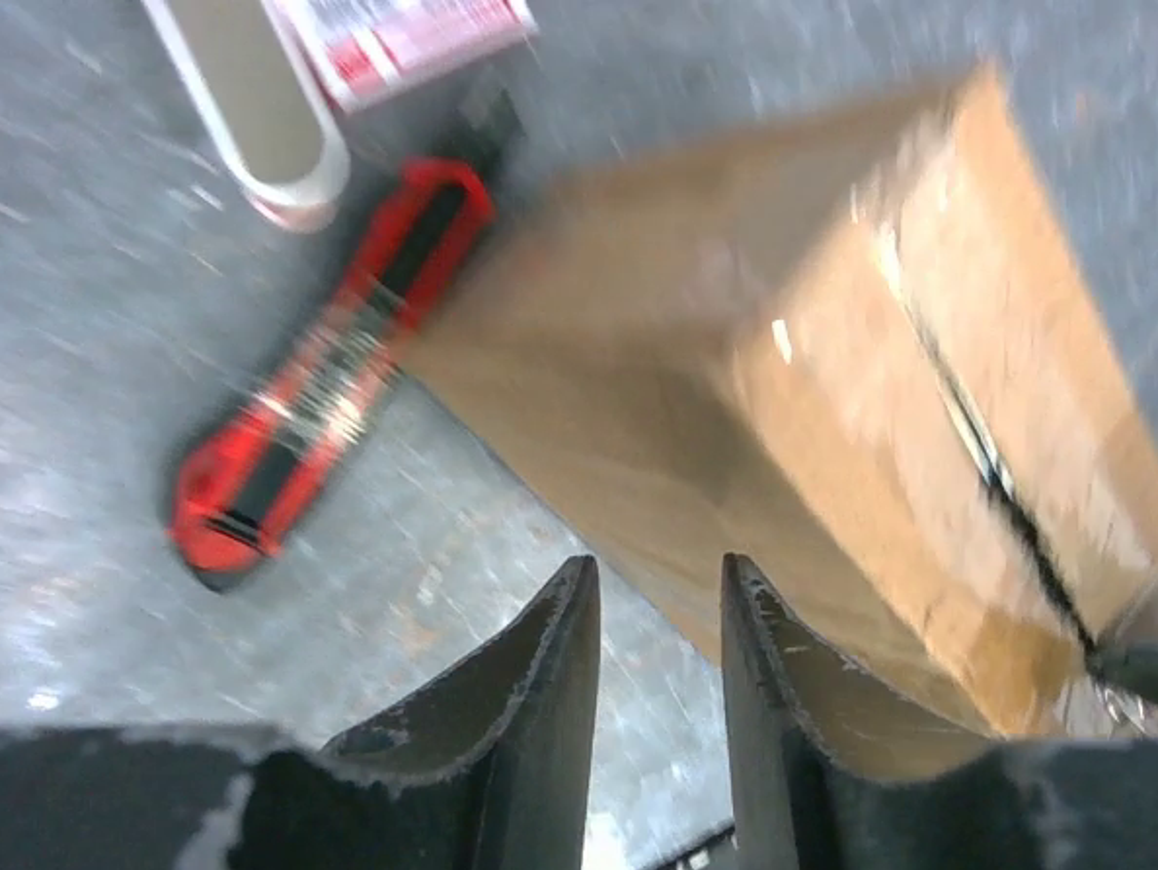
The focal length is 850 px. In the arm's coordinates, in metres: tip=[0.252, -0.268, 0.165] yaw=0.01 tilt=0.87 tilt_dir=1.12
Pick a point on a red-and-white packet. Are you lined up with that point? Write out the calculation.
Red-and-white packet: at (383, 43)
Where the gripper would land if lowered vertically: (445, 475)
Error right in the image ≈ -0.019 m
Error up in the image ≈ 0.129 m
Image right, in the arm's axes = (cos(yaw), sin(yaw)) = (cos(0.01), sin(0.01)) = (1.000, 0.010)
Image up, in the arm's axes = (-sin(yaw), cos(yaw)) = (-0.010, 1.000)
Move = error right × image right + error up × image up = -0.019 × (1.000, 0.010) + 0.129 × (-0.010, 1.000) = (-0.020, 0.129) m
Target = tip + move = (0.252, -0.268) + (-0.020, 0.129) = (0.232, -0.139) m
Length of the move = √((-0.020)² + 0.129²) = 0.131 m
Lined up (within 0.02 m)? 0.131 ≥ 0.02, so no
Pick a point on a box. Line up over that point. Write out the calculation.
Box: at (675, 359)
Where the gripper would land if lowered vertically: (445, 475)
Error right in the image ≈ -0.001 m
Error up in the image ≈ 0.038 m
Image right, in the arm's axes = (cos(yaw), sin(yaw)) = (cos(0.01), sin(0.01)) = (1.000, 0.010)
Image up, in the arm's axes = (-sin(yaw), cos(yaw)) = (-0.010, 1.000)
Move = error right × image right + error up × image up = -0.001 × (1.000, 0.010) + 0.038 × (-0.010, 1.000) = (-0.001, 0.038) m
Target = tip + move = (0.252, -0.268) + (-0.001, 0.038) = (0.251, -0.230) m
Length of the move = √((-0.001)² + 0.038²) = 0.038 m
Lined up before the move (within 0.02 m)? 0.038 ≥ 0.02, so no
